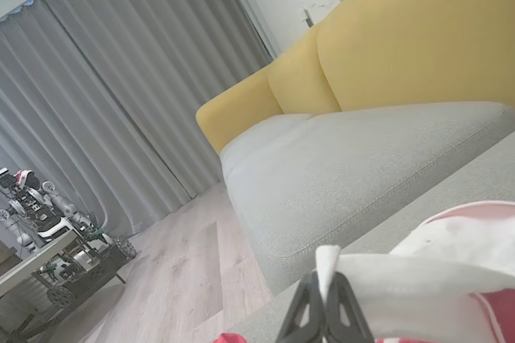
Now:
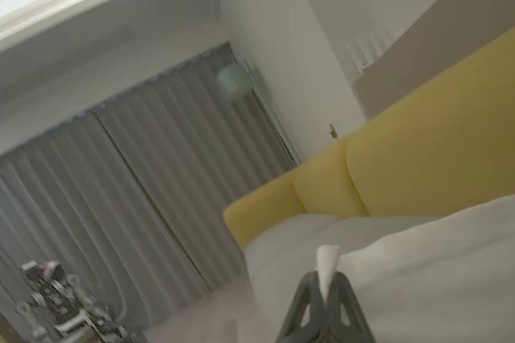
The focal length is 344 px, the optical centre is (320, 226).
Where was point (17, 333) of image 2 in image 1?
[1, 241]
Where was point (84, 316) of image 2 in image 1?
[65, 222]
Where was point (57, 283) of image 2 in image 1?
[33, 191]
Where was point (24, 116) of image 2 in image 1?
out of view
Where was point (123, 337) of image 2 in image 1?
[108, 243]
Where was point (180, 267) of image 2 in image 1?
[157, 174]
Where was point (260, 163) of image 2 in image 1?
[233, 61]
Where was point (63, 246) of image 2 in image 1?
[32, 152]
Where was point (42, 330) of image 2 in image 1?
[25, 237]
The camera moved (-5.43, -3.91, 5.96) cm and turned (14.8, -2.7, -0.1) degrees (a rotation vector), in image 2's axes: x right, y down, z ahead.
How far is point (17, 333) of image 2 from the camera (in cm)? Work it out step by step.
In image 1: (1, 241)
Lens distortion: too large to triangulate
Estimated depth ≈ 235.6 cm
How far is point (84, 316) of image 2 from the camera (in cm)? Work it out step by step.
In image 1: (65, 222)
Lens distortion: too large to triangulate
Estimated depth ≈ 223.0 cm
